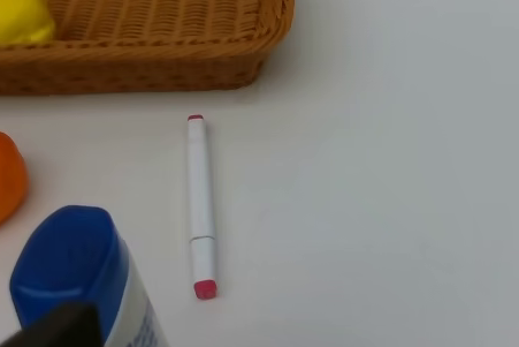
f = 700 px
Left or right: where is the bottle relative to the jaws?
left
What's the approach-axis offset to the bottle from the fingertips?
11.9 cm
